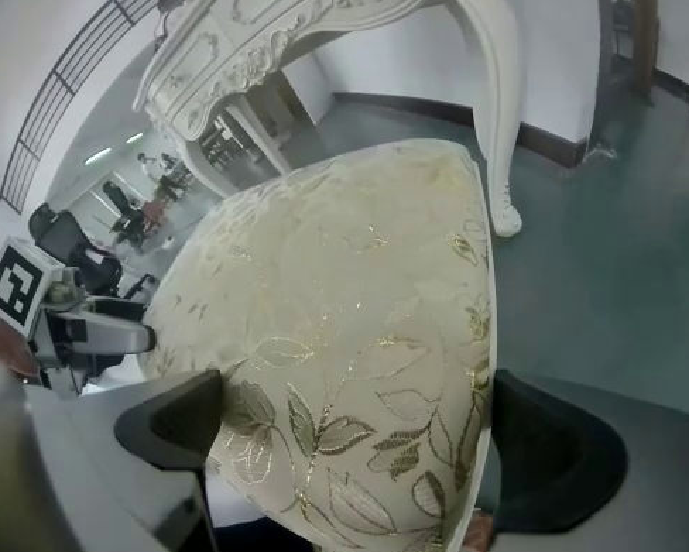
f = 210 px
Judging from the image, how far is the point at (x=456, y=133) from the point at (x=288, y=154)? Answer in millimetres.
about 1305 mm
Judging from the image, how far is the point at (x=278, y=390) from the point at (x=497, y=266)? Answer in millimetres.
about 591 mm
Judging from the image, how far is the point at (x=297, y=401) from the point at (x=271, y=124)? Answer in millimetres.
about 2556 mm
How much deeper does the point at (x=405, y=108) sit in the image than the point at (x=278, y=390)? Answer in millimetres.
about 1042 mm
